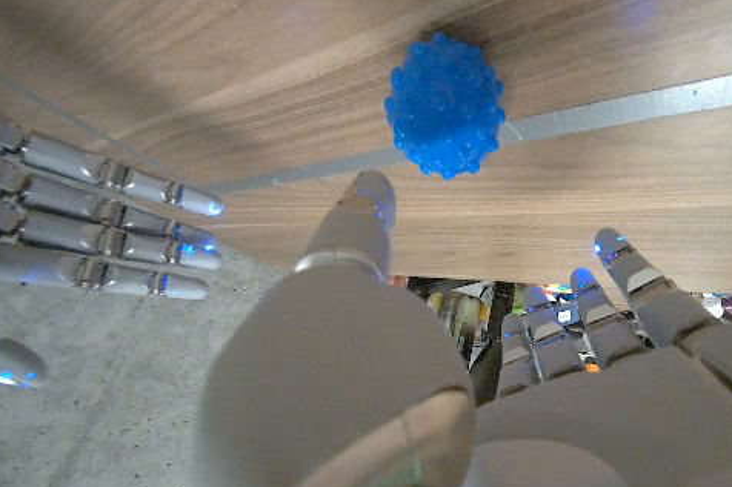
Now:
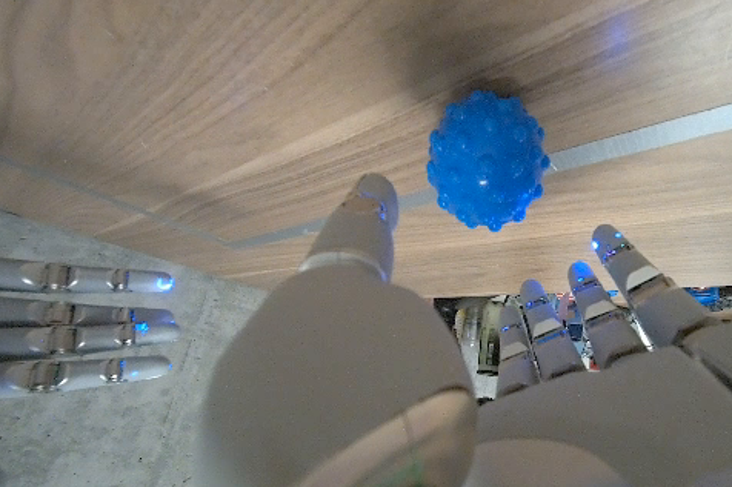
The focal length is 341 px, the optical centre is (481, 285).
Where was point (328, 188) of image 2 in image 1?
[298, 132]
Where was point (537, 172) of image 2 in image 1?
[491, 122]
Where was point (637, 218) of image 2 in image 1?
[597, 204]
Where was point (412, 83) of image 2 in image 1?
[381, 20]
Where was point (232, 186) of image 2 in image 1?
[201, 118]
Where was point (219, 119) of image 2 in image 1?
[187, 35]
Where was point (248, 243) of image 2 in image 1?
[217, 189]
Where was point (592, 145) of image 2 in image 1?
[554, 114]
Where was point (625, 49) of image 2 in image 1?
[581, 11]
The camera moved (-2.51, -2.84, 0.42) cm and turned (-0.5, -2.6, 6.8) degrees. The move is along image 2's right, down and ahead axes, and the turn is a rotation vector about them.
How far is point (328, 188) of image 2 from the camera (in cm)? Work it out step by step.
Match in image 1: (298, 132)
Lens distortion: small, but non-square pixels can throw off triangulation
Depth ≈ 30.6 cm
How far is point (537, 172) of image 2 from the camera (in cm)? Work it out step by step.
Match in image 1: (491, 122)
Lens distortion: small, but non-square pixels can throw off triangulation
Depth ≈ 17.6 cm
